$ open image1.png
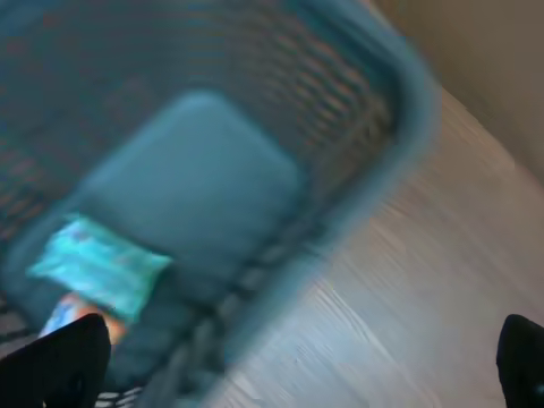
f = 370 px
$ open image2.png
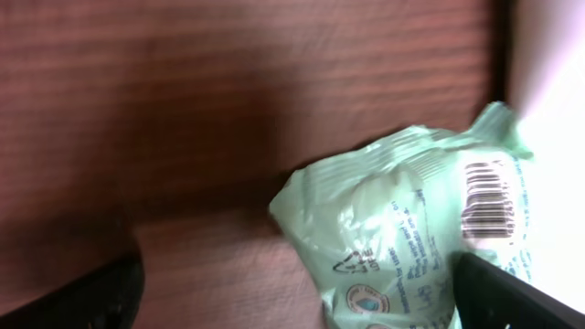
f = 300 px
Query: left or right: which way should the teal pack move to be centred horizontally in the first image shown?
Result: right
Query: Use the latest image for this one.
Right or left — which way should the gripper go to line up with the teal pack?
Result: right
